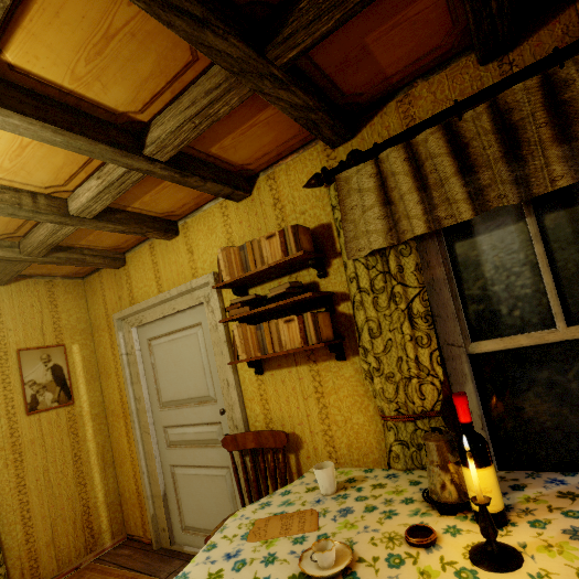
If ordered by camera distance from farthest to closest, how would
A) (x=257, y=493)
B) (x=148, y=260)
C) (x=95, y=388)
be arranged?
1. (x=95, y=388)
2. (x=148, y=260)
3. (x=257, y=493)

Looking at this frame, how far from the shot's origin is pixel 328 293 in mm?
2190

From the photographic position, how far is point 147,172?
6.81 ft

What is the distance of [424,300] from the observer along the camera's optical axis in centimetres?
183

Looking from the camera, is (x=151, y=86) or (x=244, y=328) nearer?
(x=151, y=86)

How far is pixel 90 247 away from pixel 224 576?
2.96 m

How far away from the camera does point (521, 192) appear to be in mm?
1567

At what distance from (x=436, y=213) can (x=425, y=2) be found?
2.80 ft

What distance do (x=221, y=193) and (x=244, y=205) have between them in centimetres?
22

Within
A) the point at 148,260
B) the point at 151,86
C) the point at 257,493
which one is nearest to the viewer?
the point at 151,86

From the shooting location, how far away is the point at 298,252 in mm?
2143

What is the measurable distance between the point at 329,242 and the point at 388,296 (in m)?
0.58

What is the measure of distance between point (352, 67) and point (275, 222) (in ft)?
3.37

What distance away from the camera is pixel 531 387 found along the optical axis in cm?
172

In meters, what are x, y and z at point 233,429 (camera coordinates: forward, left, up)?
(2.75, 0.45, -1.13)

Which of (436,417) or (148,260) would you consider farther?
(148,260)

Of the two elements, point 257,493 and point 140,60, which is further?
point 257,493

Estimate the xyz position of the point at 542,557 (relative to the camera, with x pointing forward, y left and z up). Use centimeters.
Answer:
(101, -76, -81)

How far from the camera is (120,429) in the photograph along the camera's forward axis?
12.0 ft

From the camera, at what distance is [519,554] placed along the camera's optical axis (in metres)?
1.04

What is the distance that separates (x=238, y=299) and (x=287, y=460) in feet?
3.96

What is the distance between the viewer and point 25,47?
1354mm

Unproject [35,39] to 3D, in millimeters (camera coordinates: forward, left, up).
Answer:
(1332, 910, 892)
